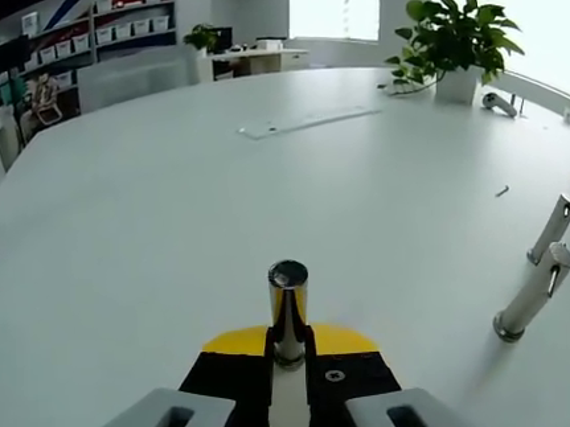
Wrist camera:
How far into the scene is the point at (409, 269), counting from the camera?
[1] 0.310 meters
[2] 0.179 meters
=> 2
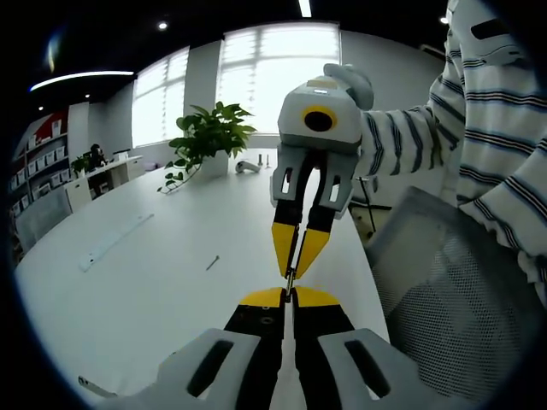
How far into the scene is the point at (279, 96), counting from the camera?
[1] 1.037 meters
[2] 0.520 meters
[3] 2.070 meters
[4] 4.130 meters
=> 3
